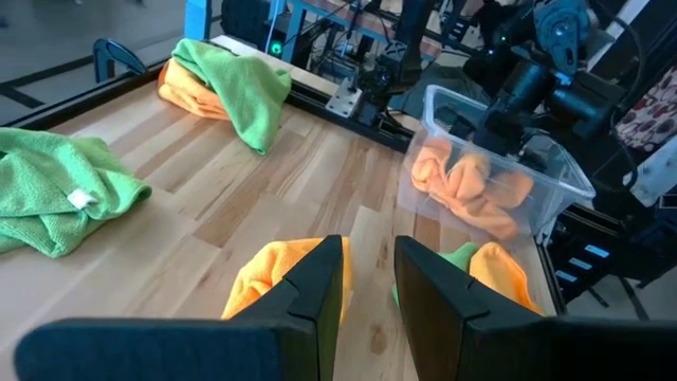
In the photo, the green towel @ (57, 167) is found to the left of the gripper.
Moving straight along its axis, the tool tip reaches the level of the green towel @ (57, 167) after 9.9 in.
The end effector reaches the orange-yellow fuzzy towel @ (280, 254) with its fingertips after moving 2.7 in to the left, 4.3 in down and 7.5 in forward.
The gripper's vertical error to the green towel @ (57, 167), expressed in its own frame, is 1.7 in down.
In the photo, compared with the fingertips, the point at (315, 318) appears lower.
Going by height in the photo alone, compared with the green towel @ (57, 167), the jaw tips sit lower.
